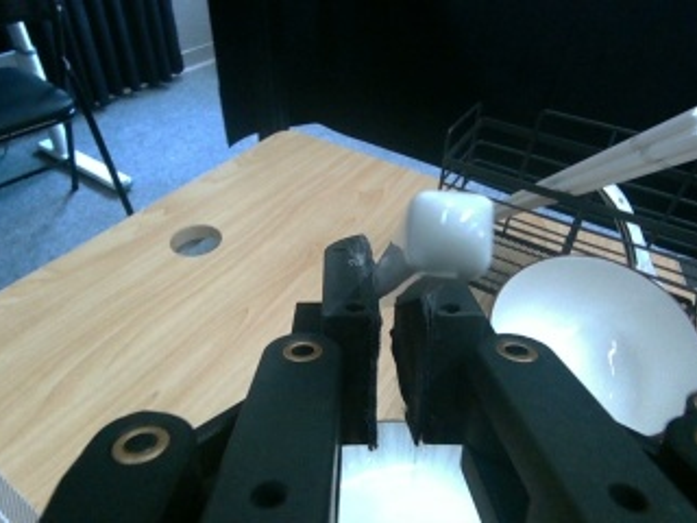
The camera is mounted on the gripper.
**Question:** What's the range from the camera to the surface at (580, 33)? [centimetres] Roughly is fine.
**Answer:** 107 centimetres

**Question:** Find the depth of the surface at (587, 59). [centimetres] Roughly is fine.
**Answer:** 109 centimetres

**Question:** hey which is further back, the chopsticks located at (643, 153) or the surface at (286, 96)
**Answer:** the surface at (286, 96)

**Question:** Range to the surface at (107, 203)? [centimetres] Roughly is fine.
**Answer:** 154 centimetres

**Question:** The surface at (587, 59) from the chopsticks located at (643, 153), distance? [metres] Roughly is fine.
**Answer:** 1.01 metres

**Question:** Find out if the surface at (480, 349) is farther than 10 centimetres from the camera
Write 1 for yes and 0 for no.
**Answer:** 0

